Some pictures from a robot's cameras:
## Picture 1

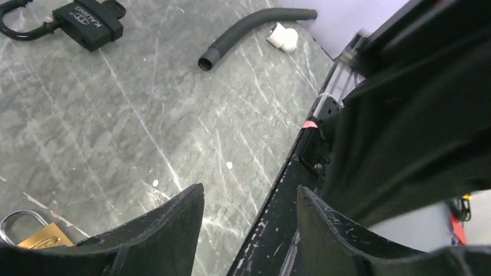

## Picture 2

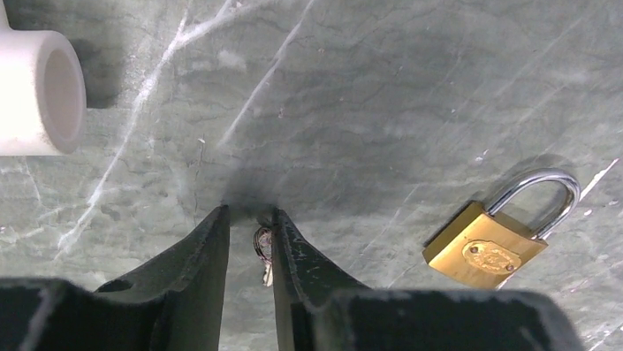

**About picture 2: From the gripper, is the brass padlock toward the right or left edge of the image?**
right

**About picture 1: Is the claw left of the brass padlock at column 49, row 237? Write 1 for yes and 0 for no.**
0

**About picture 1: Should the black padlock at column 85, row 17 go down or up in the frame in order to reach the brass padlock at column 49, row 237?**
down

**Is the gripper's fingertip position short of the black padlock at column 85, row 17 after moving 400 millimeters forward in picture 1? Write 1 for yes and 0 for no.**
0

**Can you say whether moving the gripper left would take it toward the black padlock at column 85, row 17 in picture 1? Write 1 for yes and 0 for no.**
1

